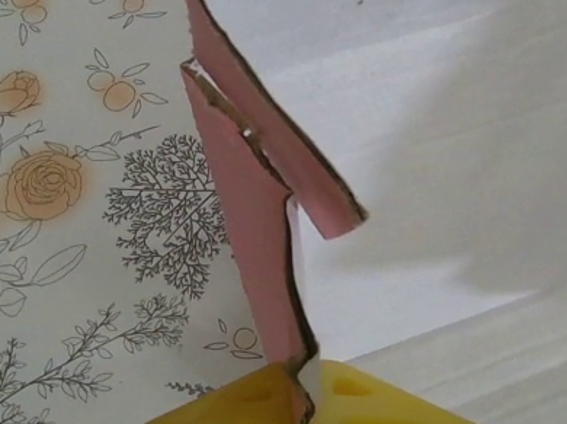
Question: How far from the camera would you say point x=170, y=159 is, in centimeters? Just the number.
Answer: 20.8

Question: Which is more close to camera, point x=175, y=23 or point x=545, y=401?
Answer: point x=545, y=401

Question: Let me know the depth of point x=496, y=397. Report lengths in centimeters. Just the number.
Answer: 18.9

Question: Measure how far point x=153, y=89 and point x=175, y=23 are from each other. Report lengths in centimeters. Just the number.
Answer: 3.1

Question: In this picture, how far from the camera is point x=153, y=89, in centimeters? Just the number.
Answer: 21.6

